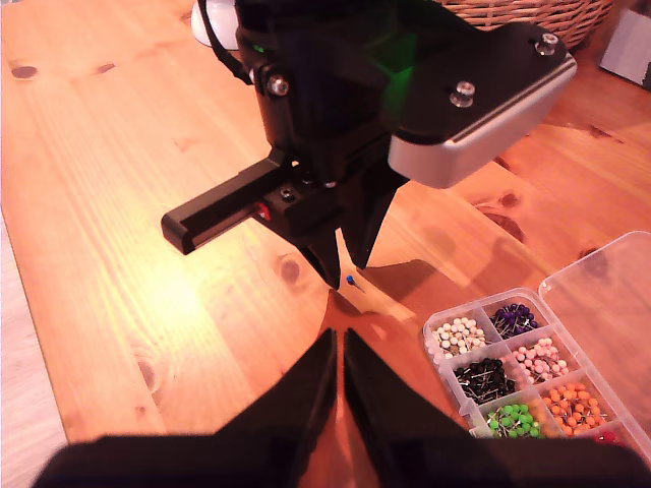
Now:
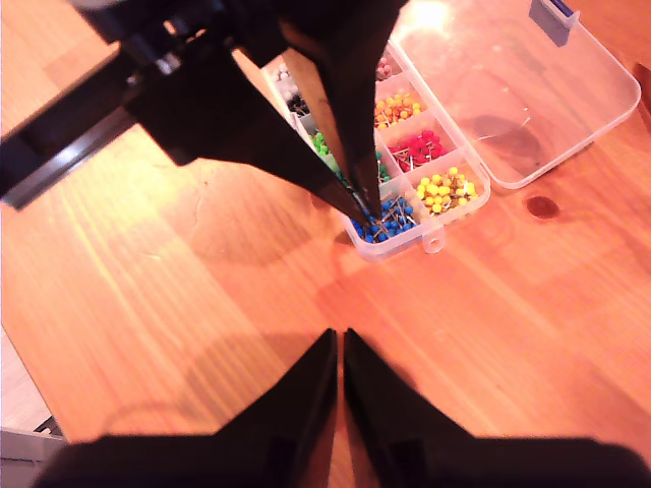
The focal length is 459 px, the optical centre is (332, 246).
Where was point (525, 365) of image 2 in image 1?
out of view
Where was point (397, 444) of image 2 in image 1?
on the gripper
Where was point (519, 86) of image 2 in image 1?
out of view
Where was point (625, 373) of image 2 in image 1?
out of view
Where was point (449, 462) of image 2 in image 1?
on the gripper
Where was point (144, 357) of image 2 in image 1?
out of view
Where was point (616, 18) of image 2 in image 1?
out of view
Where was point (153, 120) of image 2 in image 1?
moved
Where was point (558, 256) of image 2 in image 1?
out of view
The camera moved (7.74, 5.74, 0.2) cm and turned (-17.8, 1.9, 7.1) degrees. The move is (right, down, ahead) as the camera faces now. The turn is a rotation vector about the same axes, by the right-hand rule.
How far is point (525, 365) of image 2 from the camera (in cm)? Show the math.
Same point in image 1: out of view, so can't triangulate
Depth by eye: about 18.6 cm
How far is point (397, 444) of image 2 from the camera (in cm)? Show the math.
Same point in image 1: it moves with the camera, so can't triangulate
Depth by eye: about 7.0 cm
